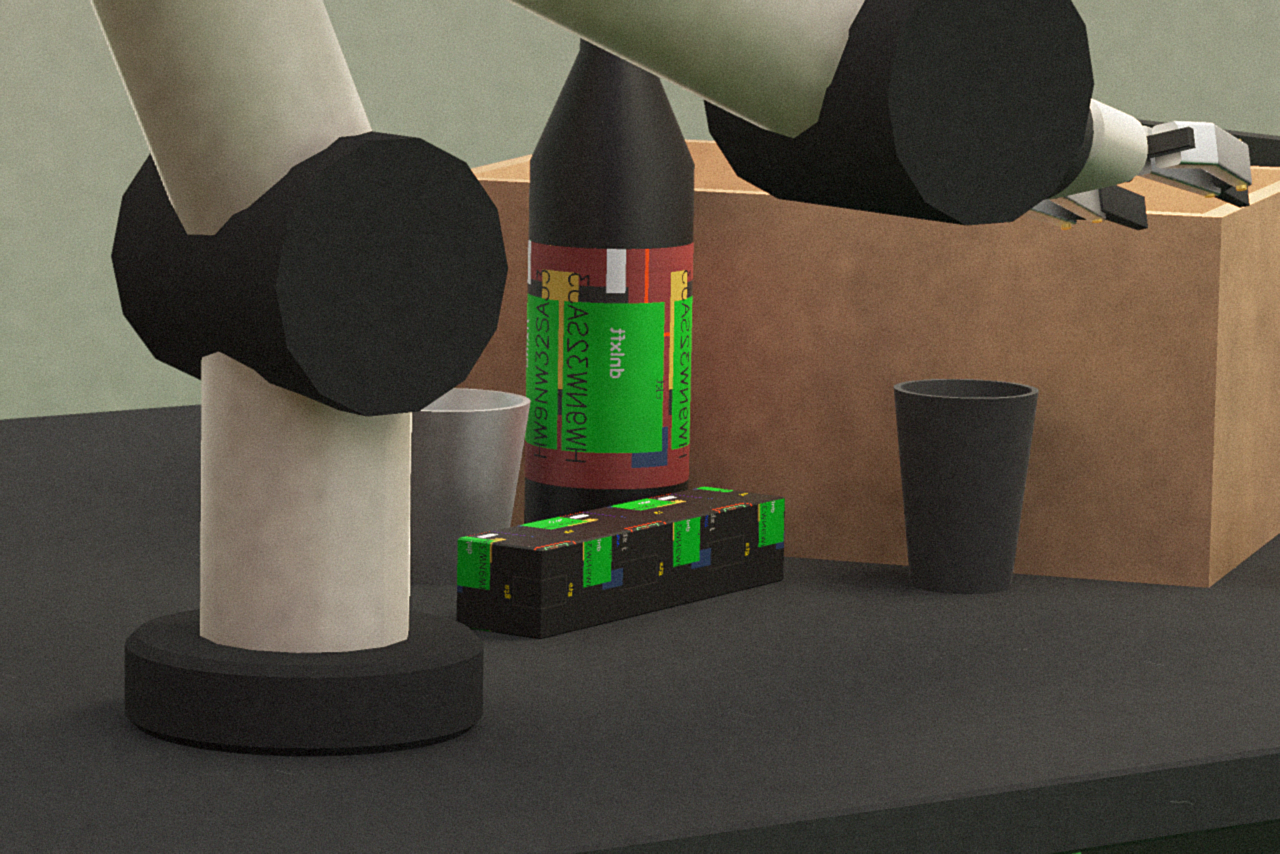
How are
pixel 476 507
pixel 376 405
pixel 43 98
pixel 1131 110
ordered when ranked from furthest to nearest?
pixel 43 98, pixel 1131 110, pixel 476 507, pixel 376 405

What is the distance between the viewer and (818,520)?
7.695 feet

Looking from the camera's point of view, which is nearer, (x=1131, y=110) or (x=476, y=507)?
(x=476, y=507)

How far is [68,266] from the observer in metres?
6.045

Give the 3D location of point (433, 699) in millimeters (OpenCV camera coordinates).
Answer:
(-79, 104, 1906)

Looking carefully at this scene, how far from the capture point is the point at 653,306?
2.281 m

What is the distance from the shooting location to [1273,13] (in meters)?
5.134

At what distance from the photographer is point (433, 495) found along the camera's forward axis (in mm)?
2250

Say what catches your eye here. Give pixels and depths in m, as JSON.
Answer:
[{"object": "cup", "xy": [963, 479], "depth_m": 2.249}]

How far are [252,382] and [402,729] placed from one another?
14.3cm

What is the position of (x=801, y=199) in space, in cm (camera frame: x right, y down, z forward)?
(6.5, -9.1, 200.5)

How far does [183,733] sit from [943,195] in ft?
1.166

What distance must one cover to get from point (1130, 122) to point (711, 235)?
0.302 m

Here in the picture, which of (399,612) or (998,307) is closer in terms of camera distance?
(399,612)

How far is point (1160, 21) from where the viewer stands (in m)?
5.205

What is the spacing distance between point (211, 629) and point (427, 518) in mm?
334

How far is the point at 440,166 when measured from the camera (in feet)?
6.203

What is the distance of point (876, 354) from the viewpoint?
7.631 feet
